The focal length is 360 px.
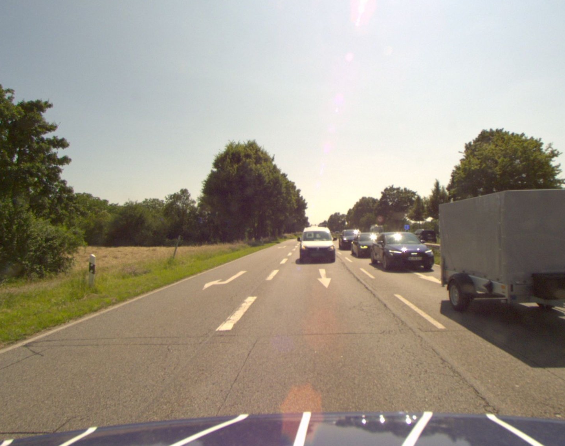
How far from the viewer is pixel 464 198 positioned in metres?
41.3

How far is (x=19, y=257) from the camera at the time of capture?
1775 cm

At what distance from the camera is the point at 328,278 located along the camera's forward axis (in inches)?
482

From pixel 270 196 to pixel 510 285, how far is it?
42487mm

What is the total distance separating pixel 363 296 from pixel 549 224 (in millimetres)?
4799

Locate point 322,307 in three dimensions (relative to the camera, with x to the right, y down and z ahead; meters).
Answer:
(0.92, 1.86, 7.74)

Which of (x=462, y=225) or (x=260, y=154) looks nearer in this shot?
(x=462, y=225)

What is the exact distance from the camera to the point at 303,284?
11.2 meters

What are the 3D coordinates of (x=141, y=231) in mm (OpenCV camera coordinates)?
(-24997, 1543, 66438)

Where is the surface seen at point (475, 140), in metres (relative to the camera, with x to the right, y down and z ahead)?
(22.83, -9.70, 40.84)

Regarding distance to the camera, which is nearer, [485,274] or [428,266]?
[485,274]

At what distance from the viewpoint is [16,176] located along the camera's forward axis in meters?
20.5

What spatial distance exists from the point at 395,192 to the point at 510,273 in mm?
76118

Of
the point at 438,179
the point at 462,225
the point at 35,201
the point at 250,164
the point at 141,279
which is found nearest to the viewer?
the point at 462,225

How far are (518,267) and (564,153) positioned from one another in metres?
34.3

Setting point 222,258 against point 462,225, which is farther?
point 222,258

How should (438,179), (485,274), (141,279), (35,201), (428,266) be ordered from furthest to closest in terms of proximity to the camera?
(438,179)
(35,201)
(141,279)
(428,266)
(485,274)

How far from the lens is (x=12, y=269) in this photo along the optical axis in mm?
17822

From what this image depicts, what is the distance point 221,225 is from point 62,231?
4628 cm

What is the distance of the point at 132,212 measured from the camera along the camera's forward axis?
66045 millimetres

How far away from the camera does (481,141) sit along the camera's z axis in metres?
37.7

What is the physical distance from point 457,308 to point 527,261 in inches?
67.2

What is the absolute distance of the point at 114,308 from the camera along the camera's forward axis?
8.29 m
